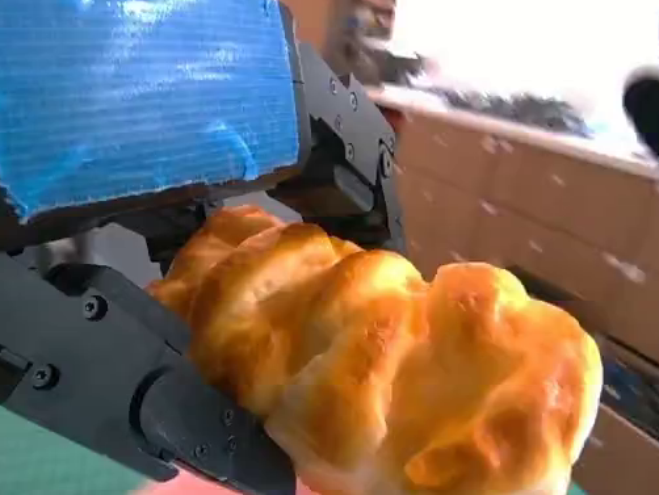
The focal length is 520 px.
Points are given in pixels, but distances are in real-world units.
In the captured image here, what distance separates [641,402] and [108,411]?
5.639 feet

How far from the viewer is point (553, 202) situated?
1.99m

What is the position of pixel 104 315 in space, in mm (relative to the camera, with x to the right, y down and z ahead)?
(-35, 11, 78)

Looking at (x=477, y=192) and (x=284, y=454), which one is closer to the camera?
(x=284, y=454)

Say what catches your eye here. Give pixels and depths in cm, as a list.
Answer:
- bread (404, 390): 11.0 cm

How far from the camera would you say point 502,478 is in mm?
98

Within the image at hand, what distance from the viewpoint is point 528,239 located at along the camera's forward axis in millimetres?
2072

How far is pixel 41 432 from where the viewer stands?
0.38 metres

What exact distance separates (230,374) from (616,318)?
6.411 ft

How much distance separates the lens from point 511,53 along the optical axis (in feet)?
7.89

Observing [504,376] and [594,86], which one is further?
[594,86]

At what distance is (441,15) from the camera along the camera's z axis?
9.007 feet

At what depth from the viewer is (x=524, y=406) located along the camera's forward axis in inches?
3.96

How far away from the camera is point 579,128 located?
216.1 cm

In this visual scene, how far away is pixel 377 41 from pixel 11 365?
3387mm

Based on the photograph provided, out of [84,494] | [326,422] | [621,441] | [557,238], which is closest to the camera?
[326,422]

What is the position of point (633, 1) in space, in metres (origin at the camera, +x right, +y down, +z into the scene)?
(1.114, -0.902, 1.971)

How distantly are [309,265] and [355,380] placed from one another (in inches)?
1.19
